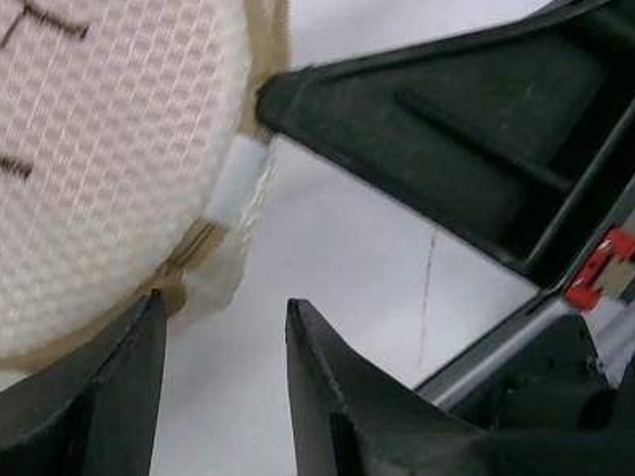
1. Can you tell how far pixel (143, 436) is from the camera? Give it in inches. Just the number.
4.7
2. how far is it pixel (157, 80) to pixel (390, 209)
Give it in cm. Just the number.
23.6
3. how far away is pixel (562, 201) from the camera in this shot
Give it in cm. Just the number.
15.5
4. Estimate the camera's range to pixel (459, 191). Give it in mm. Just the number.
164
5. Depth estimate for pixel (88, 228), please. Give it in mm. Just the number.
154
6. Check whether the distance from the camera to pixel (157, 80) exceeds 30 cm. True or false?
false
